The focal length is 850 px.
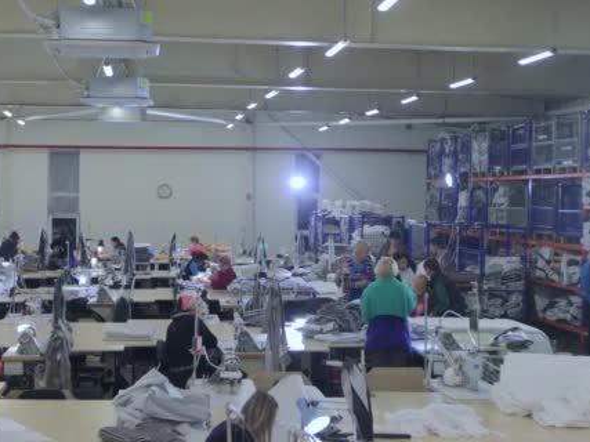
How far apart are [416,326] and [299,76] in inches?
303

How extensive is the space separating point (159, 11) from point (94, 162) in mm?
10421

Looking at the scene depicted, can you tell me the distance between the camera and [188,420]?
4.33 meters

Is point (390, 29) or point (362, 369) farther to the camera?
point (390, 29)

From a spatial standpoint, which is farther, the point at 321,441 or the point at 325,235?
the point at 325,235

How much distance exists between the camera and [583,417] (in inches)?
182

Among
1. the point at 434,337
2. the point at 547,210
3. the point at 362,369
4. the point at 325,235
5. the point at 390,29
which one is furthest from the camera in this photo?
the point at 325,235

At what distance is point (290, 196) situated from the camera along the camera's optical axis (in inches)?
831

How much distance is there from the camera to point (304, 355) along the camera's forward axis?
24.8 feet

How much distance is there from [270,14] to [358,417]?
7841 mm

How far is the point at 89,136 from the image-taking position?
20.4m

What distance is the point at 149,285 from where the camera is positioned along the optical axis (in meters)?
13.4

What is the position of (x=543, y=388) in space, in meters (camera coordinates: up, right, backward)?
(-0.96, 1.42, -4.85)

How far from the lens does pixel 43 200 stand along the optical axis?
20.3m

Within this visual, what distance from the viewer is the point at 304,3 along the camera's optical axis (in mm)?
10828

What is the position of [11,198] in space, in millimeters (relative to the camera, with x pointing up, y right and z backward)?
(541, -6719, -20190)

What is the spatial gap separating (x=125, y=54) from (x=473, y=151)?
971cm

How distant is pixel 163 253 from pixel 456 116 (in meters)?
7.14

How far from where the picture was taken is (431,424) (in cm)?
451

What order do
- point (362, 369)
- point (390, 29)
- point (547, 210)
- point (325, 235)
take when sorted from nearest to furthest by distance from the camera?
1. point (362, 369)
2. point (390, 29)
3. point (547, 210)
4. point (325, 235)

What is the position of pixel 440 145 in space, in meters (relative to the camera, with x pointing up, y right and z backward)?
(1.60, 3.09, -18.07)

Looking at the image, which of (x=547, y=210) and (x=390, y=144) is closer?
(x=547, y=210)

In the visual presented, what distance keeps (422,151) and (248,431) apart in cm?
1879
